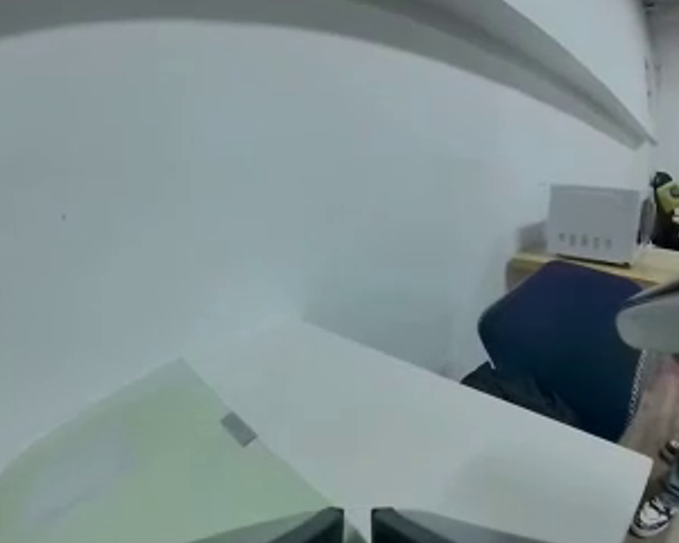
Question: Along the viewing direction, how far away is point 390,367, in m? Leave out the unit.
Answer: 0.449

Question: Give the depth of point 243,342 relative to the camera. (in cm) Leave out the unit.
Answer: 58.9

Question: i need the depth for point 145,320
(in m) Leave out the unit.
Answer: 0.494

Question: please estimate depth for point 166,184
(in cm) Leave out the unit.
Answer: 50.3

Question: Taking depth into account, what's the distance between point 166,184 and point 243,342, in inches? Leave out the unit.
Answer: 11.5

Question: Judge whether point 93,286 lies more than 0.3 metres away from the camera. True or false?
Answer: true

